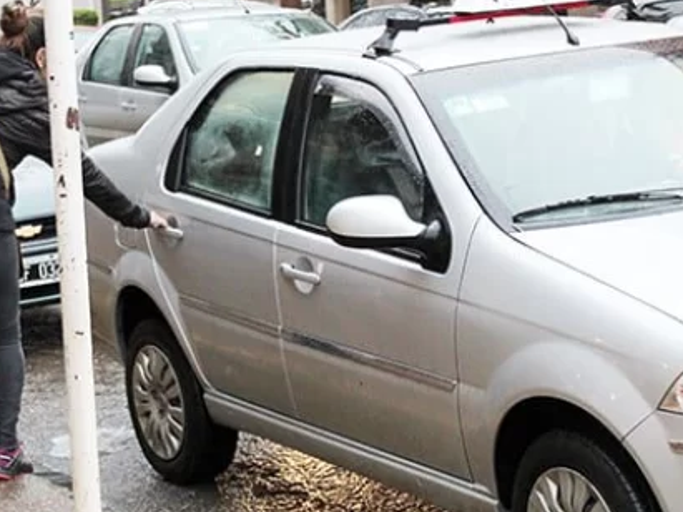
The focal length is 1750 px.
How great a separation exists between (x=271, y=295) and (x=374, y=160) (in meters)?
0.61

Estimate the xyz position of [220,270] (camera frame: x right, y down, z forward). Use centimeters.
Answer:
(-43, 5, 615)

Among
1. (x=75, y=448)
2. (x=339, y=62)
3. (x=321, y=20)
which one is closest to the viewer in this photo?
(x=75, y=448)

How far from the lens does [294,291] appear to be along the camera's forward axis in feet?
18.7

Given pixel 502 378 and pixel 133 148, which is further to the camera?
pixel 133 148

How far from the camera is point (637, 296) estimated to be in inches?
177

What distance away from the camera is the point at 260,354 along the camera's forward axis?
599 centimetres

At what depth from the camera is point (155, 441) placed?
685 cm

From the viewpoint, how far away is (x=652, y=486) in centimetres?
438

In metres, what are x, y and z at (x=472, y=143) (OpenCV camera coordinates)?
(0.40, -0.34, 5.32)

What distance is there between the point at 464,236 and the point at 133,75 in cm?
979

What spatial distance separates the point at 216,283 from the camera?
618cm

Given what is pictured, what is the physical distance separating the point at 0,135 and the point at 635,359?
10.0ft

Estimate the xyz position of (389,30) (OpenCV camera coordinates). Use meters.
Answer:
(0.16, -0.75, 5.83)

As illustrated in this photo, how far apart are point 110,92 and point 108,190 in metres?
8.86

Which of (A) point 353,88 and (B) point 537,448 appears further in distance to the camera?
(A) point 353,88

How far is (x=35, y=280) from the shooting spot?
30.6ft

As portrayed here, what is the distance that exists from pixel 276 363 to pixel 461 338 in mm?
1101

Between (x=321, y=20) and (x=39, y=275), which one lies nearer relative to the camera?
(x=39, y=275)

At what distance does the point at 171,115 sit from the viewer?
22.1 feet

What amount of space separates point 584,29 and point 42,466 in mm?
2965

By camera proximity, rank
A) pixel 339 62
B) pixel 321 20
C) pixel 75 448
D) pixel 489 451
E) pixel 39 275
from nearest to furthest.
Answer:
pixel 75 448 → pixel 489 451 → pixel 339 62 → pixel 39 275 → pixel 321 20

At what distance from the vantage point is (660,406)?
4.32 meters
